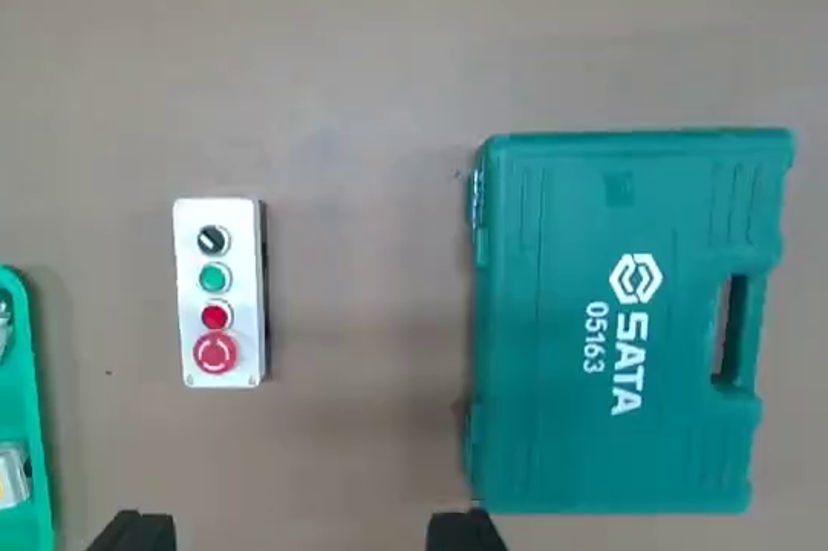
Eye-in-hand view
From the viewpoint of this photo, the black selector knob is 20.0 inches away.
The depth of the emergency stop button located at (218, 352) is 20.5 inches.
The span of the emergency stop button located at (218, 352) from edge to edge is 1.5 inches.
